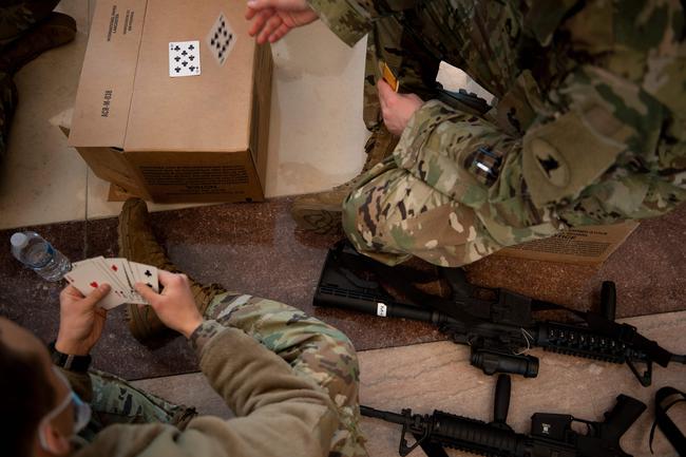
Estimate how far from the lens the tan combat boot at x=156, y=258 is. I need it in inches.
The tan combat boot at x=156, y=258 sits about 67.1 inches away.

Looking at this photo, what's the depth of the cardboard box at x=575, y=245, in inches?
About 67.3 inches.

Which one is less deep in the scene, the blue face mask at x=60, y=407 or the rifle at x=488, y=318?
The blue face mask, it seems.

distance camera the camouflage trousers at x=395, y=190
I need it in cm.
153.4 centimeters or so.

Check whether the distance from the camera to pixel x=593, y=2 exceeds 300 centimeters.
nope

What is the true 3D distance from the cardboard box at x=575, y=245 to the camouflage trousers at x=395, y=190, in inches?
It comes to 17.7 inches.

